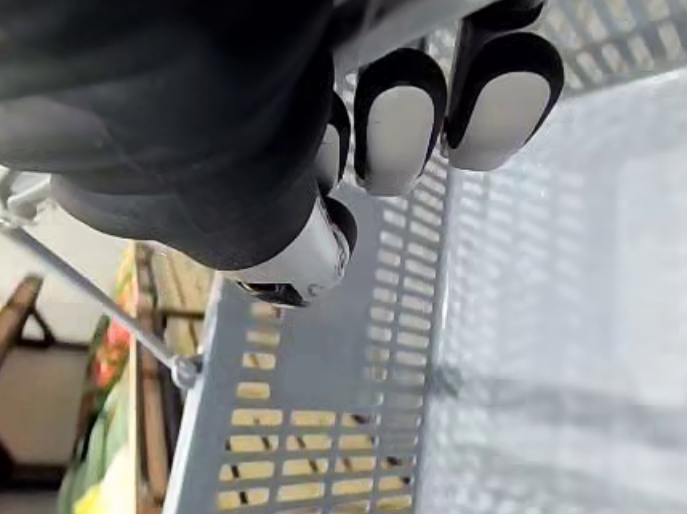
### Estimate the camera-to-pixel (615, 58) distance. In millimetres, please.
approx. 263 millimeters

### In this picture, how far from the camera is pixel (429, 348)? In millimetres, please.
approx. 334 millimeters

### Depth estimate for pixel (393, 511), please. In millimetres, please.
approx. 295 millimeters

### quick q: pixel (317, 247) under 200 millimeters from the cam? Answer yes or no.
yes

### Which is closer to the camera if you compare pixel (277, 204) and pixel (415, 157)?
pixel (277, 204)

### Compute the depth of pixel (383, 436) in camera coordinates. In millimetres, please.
approx. 295 millimeters

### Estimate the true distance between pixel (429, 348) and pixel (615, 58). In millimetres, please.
approx. 200 millimeters

